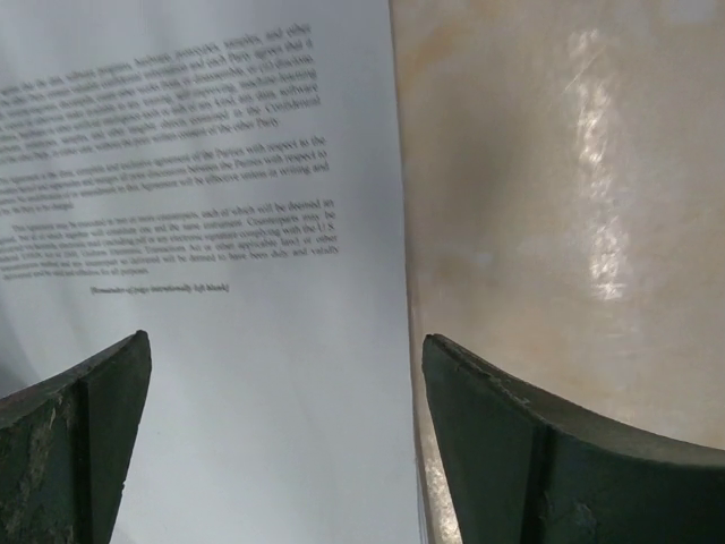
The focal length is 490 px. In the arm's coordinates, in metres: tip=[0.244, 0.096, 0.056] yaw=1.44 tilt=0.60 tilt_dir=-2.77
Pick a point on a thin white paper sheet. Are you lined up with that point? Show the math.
Thin white paper sheet: pixel (148, 142)
Spot straight below the gripper: (320, 293)
Offset right in the image ≈ -0.067 m
Offset up in the image ≈ 0.054 m
Image right, in the arm's axes = (cos(yaw), sin(yaw)) = (cos(1.44), sin(1.44)) = (0.130, 0.991)
Image up, in the arm's axes = (-sin(yaw), cos(yaw)) = (-0.991, 0.130)
Move = offset right × image right + offset up × image up = -0.067 × (0.130, 0.991) + 0.054 × (-0.991, 0.130) = (-0.062, -0.059) m
Target = tip + move = (0.244, 0.096) + (-0.062, -0.059) = (0.182, 0.037) m
Length of the move = √((-0.062)² + (-0.059)²) = 0.086 m
Lined up (within 0.02 m)? 0.086 ≥ 0.02, so no
